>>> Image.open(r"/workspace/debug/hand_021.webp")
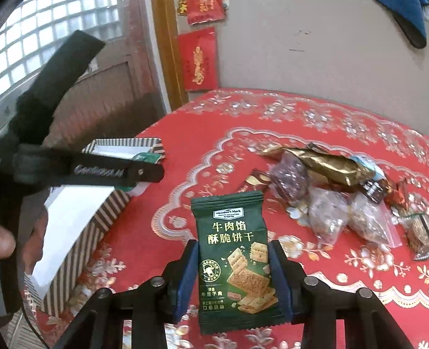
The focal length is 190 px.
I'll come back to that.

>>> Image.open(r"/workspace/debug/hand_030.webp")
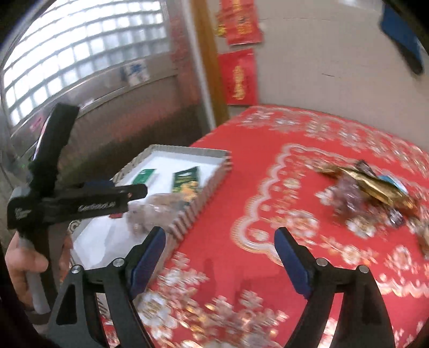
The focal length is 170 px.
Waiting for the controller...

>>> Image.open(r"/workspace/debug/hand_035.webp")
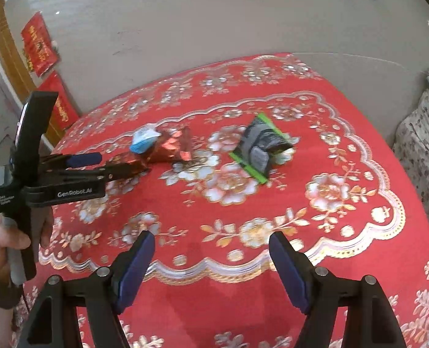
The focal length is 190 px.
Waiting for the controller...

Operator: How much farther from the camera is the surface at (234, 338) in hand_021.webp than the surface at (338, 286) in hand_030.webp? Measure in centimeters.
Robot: 6.8
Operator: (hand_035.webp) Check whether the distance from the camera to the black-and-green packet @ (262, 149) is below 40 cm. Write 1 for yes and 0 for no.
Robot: 1
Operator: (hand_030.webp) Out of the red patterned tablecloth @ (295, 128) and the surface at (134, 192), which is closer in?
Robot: surface at (134, 192)
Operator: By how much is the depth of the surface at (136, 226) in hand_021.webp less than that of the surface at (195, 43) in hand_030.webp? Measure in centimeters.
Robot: 26.8
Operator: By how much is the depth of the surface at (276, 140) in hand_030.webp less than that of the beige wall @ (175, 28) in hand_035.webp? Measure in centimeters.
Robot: 6.1
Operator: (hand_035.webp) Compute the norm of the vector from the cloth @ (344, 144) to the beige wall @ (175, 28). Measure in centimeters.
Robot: 55.3
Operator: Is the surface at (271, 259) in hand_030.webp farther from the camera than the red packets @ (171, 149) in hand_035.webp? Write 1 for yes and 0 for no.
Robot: 0
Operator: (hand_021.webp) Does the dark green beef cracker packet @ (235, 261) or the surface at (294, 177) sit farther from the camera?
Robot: surface at (294, 177)
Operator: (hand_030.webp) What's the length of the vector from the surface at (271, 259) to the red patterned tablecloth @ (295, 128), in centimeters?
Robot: 37.7
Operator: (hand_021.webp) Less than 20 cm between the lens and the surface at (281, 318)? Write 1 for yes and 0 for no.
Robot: 1
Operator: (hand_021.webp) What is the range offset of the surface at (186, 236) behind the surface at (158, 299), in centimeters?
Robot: 14.8
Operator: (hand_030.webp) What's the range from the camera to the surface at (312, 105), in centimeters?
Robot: 51.2
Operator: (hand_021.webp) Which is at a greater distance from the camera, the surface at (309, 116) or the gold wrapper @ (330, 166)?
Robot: surface at (309, 116)
